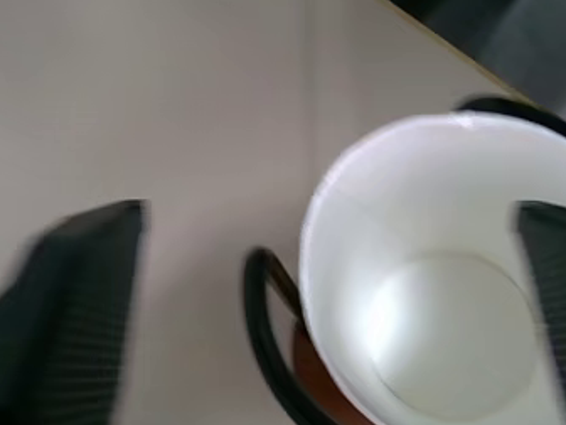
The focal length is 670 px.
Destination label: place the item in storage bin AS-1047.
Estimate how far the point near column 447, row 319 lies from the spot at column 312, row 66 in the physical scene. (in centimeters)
Approx. 13.2 cm

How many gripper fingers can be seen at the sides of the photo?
Two fingers.

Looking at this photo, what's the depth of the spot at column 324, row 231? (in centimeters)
Approx. 18.7 cm

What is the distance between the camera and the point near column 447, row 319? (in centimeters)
Approx. 25.1 cm

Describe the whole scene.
A round container with a white interior, a reddish-brown outside and black looped handles sits on a pale, greyish surface. Dark, ridged gripper fingers reach in from the left and right edges, and the one on the right overlaps the container. A darker area with a tan edge fills the top right corner.

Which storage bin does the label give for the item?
The label gives storage bin AS-1047.

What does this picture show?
It shows a round, empty container with a white inside and black handles, seen from above on a pale surface between dark gripper fingers.

